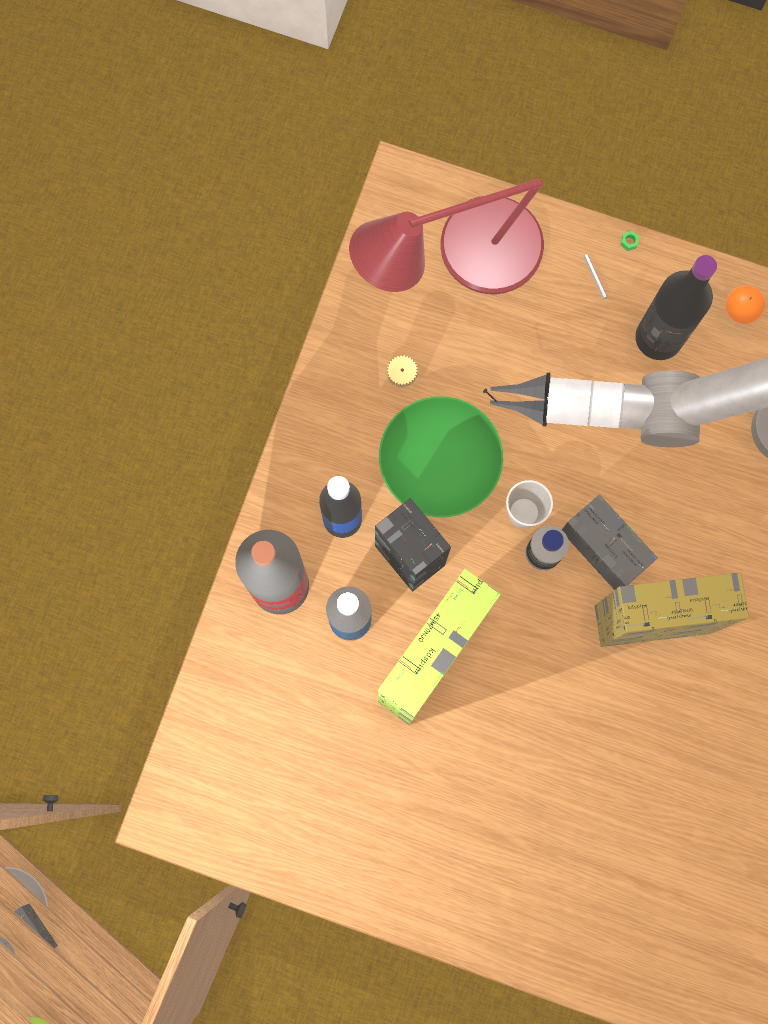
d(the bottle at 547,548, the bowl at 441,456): 0.24 m
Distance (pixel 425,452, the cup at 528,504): 0.18 m
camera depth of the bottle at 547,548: 1.91 m
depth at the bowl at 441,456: 2.04 m
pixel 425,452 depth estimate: 2.05 m
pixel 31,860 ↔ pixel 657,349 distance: 1.68 m
